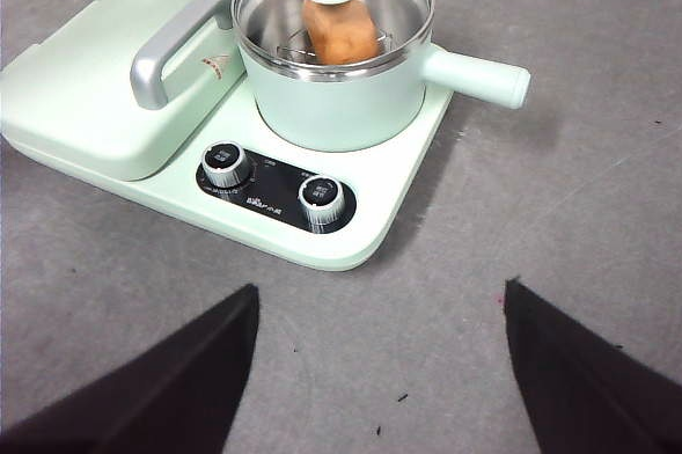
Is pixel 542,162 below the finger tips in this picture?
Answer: no
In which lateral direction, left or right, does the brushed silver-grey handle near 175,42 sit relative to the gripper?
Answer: left
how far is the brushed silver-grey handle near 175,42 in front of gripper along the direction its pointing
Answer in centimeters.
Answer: 31.2
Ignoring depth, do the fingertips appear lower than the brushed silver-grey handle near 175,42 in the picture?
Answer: yes
